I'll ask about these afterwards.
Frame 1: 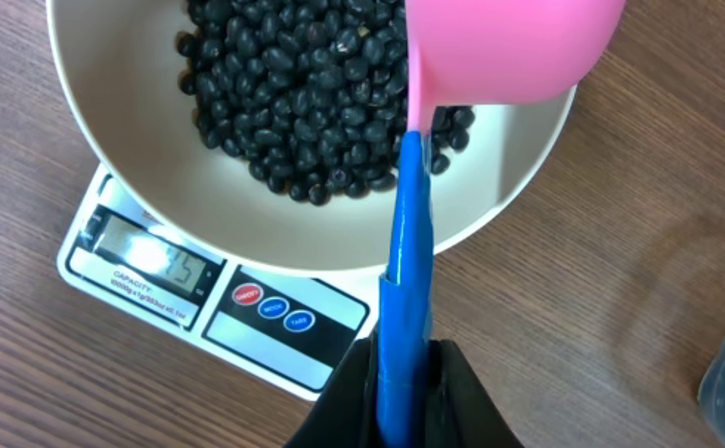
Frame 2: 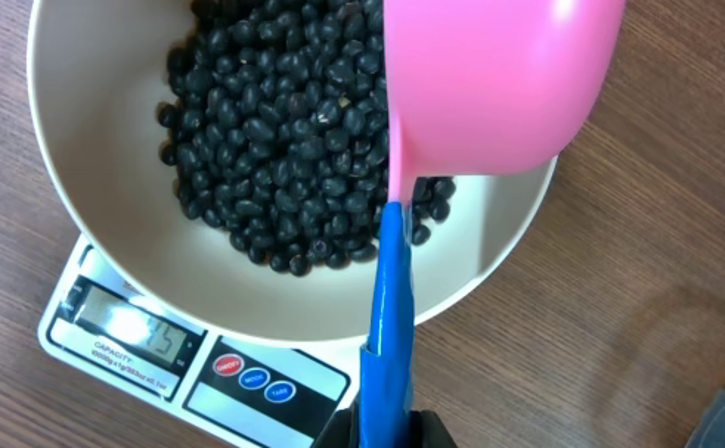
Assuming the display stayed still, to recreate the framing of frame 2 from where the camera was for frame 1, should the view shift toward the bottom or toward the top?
toward the top
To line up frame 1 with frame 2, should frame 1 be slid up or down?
down
